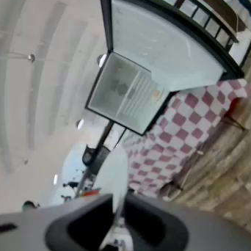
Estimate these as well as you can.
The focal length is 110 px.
The z-distance from the camera to the spot at x=206, y=136 is 665 millimetres.
Of the pair the spot at x=208, y=194 and the spot at x=99, y=164, the one farther out is the spot at x=99, y=164.
Looking at the spot at x=211, y=117 and the spot at x=216, y=175, the camera sits closer to the spot at x=211, y=117.
Of the spot at x=170, y=69 and the spot at x=122, y=141, the camera is farther from the spot at x=122, y=141.
The distance of the spot at x=170, y=69 from the spot at x=216, y=175 is about 977 millimetres.
